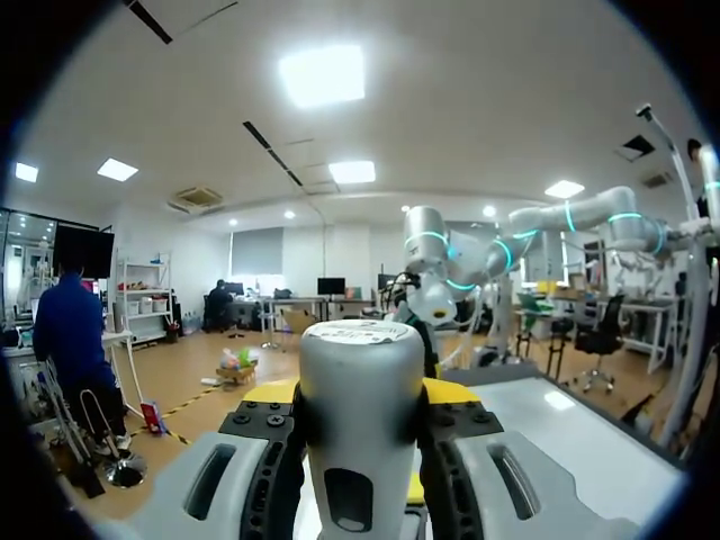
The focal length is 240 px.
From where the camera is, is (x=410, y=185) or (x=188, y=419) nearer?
(x=188, y=419)

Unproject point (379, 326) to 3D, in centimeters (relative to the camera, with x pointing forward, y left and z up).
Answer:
(9.4, -0.6, -1.9)

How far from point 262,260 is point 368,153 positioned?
11.963 ft

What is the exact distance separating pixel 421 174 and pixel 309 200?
6.370ft

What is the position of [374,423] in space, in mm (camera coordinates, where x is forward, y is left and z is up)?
(71, -3, -49)

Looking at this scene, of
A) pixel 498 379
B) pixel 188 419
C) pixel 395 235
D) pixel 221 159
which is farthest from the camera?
pixel 395 235

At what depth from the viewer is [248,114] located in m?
1.62

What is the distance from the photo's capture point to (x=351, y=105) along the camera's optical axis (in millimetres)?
1720

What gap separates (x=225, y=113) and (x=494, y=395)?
2.64 m

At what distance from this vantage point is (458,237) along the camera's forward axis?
0.52 meters

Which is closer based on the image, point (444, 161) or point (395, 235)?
point (444, 161)

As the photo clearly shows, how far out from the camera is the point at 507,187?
327.0 cm

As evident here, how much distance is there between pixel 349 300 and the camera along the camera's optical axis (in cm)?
490.1

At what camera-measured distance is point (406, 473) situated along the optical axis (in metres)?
0.08

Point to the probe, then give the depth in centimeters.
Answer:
(360, 354), 7.2 centimeters

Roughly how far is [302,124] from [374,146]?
89.7 cm

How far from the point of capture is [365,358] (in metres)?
0.07

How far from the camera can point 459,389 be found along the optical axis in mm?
85
